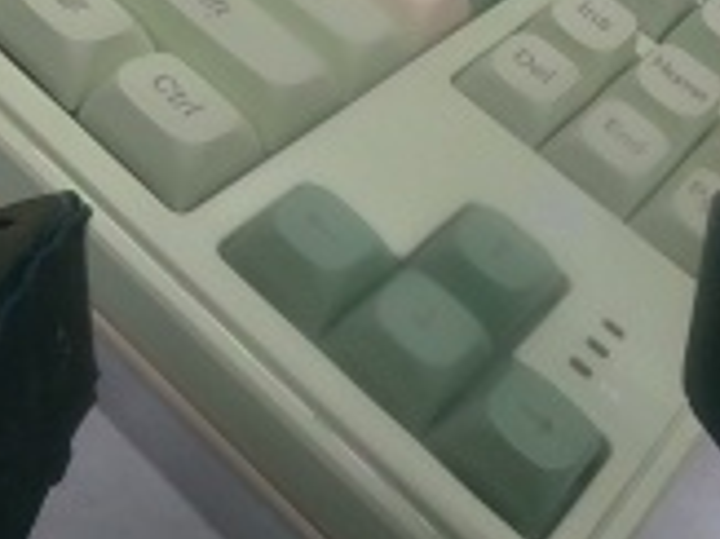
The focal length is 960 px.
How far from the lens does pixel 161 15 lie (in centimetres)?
14.9

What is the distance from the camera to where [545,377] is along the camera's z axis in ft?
0.427

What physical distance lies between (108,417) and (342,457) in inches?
1.44

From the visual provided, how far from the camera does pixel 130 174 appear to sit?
0.449 feet

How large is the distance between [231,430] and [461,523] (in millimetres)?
33

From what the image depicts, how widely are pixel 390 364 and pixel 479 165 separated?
0.045 metres

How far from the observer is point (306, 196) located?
0.136 m

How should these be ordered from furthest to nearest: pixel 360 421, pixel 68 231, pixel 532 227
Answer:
pixel 532 227, pixel 360 421, pixel 68 231

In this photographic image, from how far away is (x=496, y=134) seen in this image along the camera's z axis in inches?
6.42

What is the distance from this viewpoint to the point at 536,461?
122 millimetres

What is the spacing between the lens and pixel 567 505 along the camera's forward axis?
0.417ft

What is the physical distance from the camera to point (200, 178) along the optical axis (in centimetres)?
13.7

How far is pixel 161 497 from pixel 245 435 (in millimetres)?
15

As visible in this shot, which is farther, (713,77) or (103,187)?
(713,77)

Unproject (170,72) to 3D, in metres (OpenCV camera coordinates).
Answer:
(-0.028, -0.029, 0.141)

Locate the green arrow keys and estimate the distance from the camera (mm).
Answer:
(421, 333), 128 mm

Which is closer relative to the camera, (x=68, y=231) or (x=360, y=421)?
(x=68, y=231)

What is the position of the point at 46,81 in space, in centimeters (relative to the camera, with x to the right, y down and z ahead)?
(-4.7, -2.8, 14.1)
